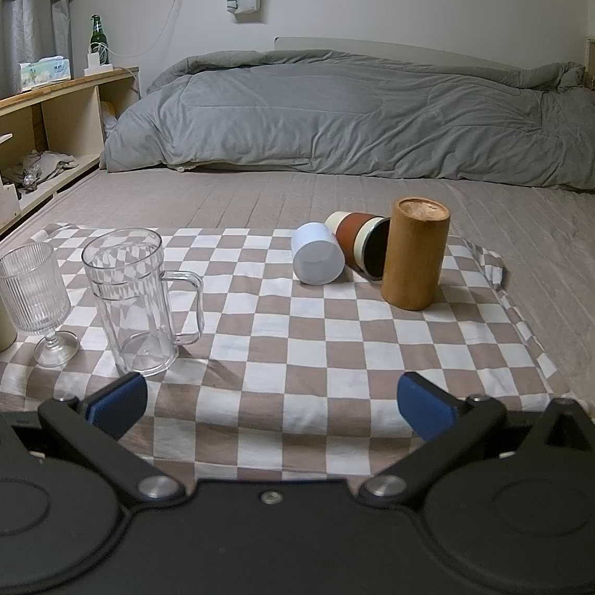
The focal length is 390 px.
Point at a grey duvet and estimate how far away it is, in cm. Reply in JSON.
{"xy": [306, 111], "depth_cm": 109.6}
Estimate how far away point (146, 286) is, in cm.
32.3
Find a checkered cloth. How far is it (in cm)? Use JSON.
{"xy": [288, 379], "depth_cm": 36.2}
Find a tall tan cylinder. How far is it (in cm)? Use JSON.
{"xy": [419, 229], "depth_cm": 39.2}
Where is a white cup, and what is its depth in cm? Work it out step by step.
Pixel: (317, 254)
Endpoints: (301, 226), (328, 282)
Size in the image = √((328 − 301)² + (282 − 226)²) = 62 px
Actual size ≈ 8.0 cm
Distance = focal length × actual size ÷ size in the image = 390 × 8.0 ÷ 62 = 50.3 cm
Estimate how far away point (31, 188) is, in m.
0.913
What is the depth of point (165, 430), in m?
0.330
